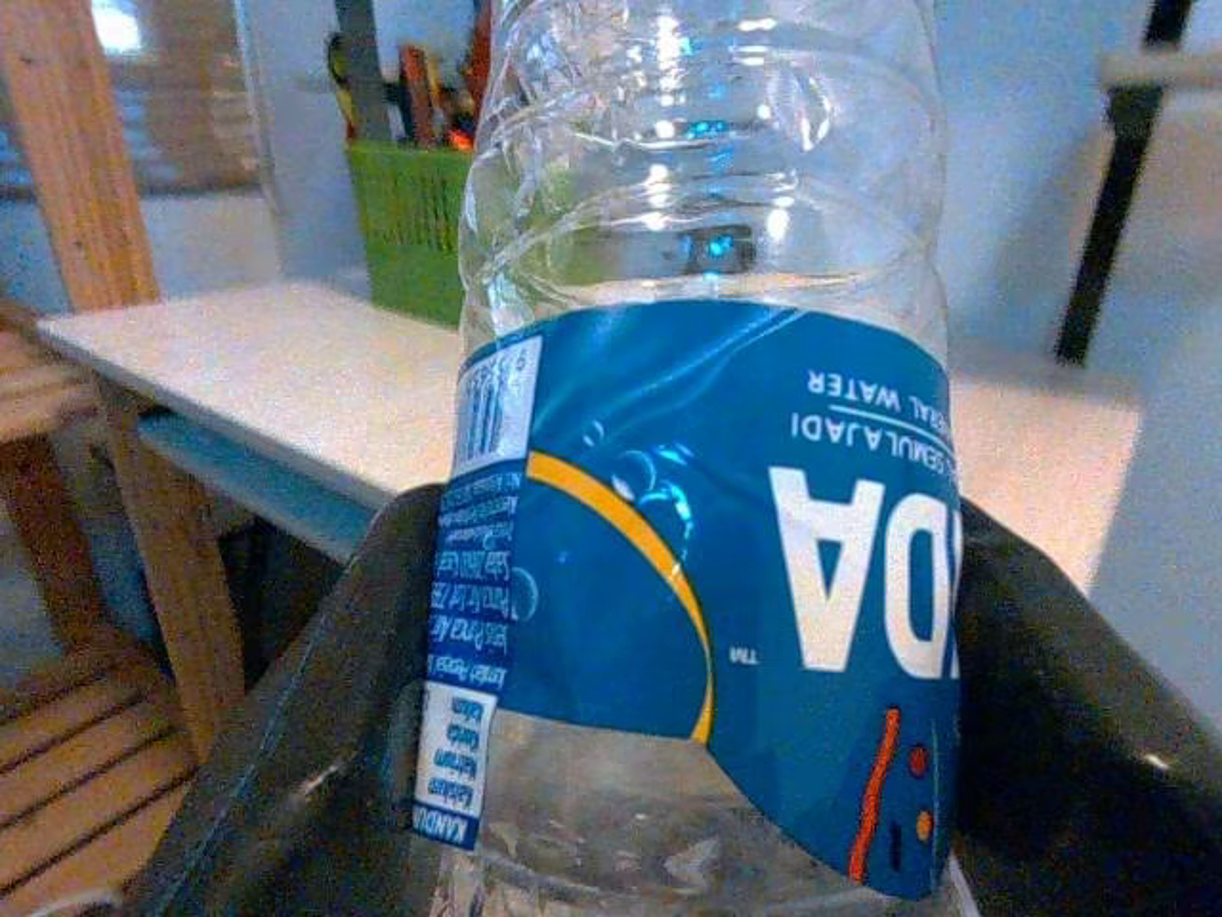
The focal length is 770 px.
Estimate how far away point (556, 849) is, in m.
0.061
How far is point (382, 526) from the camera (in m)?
0.081
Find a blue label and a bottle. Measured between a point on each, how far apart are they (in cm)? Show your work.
Blue label: pixel (697, 545), depth: about 6.1 cm
Bottle: pixel (694, 688), depth: about 6.0 cm
Gap in the image plane: about 1.1 cm
Depth gap = 6.1 - 6.0 = 0.1 cm
Distance = sqrt(gap in the image plane^2 + depth gap^2) = sqrt(1.1^2 + 0.1^2) = 1.1 cm
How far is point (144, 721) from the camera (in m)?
0.887
